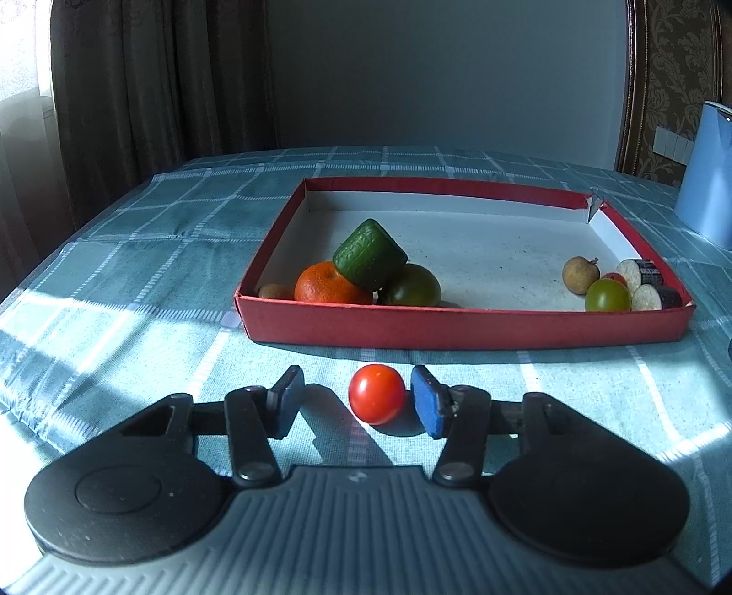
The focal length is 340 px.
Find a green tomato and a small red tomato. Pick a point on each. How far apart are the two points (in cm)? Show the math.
Green tomato: pixel (606, 294), depth: about 17.9 cm
Small red tomato: pixel (377, 393), depth: about 14.4 cm
Difference across the image: about 15.9 cm
Depth difference = 17.9 - 14.4 = 3.5 cm
Straight-line distance = sqrt(difference across the image^2 + depth difference^2) = sqrt(15.9^2 + 3.5^2) = 16.3 cm
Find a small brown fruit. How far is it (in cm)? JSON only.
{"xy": [580, 271], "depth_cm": 21.1}
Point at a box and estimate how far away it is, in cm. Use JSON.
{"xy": [497, 244], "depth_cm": 27.9}
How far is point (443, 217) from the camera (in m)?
0.317
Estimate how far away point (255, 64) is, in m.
1.021
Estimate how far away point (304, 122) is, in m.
1.180
